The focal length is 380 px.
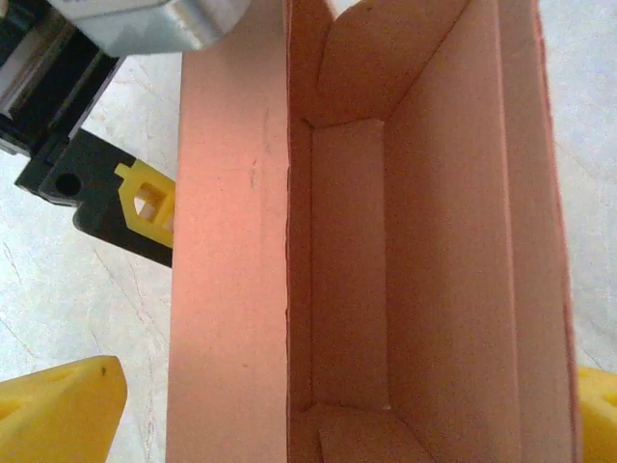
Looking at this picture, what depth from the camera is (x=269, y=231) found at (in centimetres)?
8.3

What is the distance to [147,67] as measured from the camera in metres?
0.24

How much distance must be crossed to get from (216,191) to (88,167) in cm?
4.2

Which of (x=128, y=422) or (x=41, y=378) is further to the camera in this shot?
(x=128, y=422)

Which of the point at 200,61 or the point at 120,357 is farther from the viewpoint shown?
the point at 120,357

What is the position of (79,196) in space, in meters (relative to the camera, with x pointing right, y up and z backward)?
(-0.061, 0.010, -0.103)

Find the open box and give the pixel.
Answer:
[424,241]

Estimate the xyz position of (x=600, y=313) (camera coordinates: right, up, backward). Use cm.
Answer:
(12.6, -3.4, -15.9)

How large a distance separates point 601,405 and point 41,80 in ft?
0.50

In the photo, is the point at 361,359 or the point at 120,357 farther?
the point at 120,357

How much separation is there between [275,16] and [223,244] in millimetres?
55

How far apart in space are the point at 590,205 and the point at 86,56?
0.663 ft

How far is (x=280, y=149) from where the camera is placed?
84 millimetres

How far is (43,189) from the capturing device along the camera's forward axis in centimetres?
10.0

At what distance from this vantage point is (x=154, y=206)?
121 mm

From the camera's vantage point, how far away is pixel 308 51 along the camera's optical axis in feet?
0.42

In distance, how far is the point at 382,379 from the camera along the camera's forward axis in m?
0.18

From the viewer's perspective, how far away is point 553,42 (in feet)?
0.58
